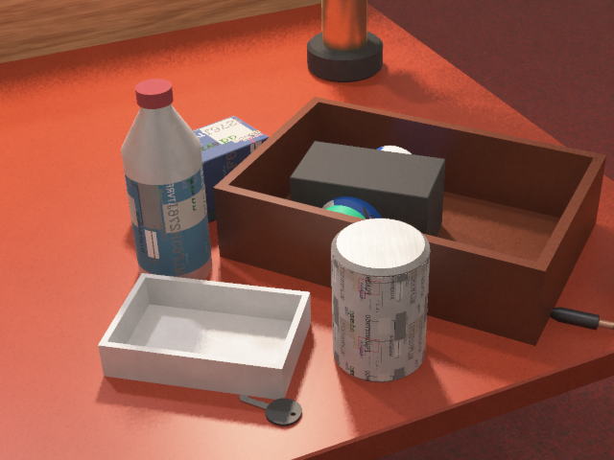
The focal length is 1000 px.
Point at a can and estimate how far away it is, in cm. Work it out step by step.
Pixel: (379, 299)
Endpoints: (380, 218), (380, 381)
Size in pixels = 381 − 218 = 163 px
Real size ≈ 12.6 cm
Distance from the camera = focal length × real size ÷ size in pixels = 1000 × 12.6 ÷ 163 = 77.3 cm
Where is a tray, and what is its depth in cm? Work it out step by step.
Pixel: (207, 332)
Endpoints: (113, 321), (301, 346)
Size in pixels = √((301 − 113)² + (346 − 321)²) = 190 px
Real size ≈ 15.2 cm
Distance from the camera = focal length × real size ÷ size in pixels = 1000 × 15.2 ÷ 190 = 80.0 cm
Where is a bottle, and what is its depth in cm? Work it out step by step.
Pixel: (166, 188)
Endpoints: (153, 79), (174, 276)
Size in pixels = √((174 − 153)² + (276 − 79)²) = 198 px
Real size ≈ 17.5 cm
Distance from the camera = focal length × real size ÷ size in pixels = 1000 × 17.5 ÷ 198 = 88.4 cm
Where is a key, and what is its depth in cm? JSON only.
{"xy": [277, 410], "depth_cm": 75.5}
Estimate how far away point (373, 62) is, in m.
1.23
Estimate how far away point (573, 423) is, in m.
1.79
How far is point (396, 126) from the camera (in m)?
1.00
